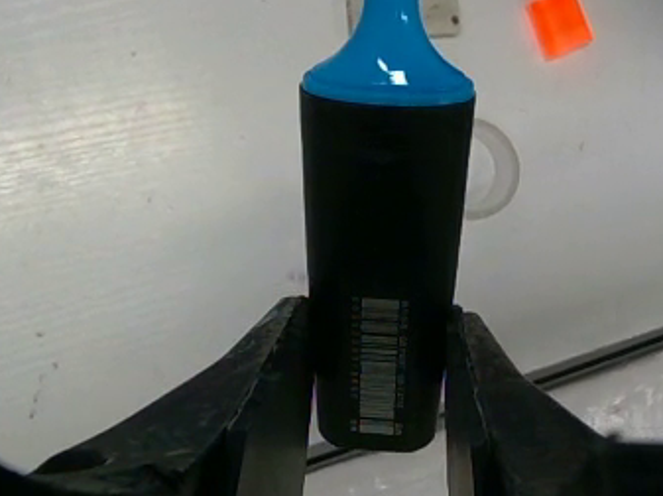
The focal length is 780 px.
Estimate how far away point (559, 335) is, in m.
0.416
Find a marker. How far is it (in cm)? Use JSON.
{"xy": [382, 247], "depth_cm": 12.6}
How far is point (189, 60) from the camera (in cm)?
35.5
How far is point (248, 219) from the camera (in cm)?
36.7
